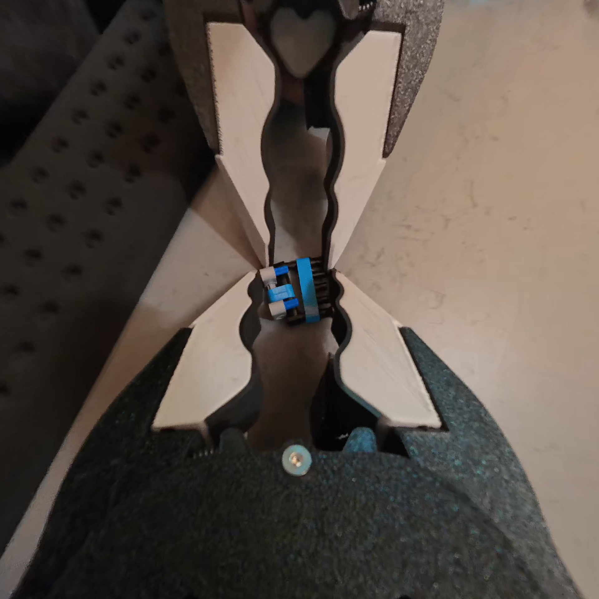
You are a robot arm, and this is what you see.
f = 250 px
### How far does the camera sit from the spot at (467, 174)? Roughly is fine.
17 centimeters

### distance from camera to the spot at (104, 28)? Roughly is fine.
19 centimeters

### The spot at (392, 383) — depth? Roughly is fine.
7 centimeters

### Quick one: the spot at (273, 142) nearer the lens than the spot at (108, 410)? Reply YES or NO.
NO

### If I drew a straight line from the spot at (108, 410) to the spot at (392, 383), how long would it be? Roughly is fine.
8 centimeters

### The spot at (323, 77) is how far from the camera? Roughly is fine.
12 centimeters

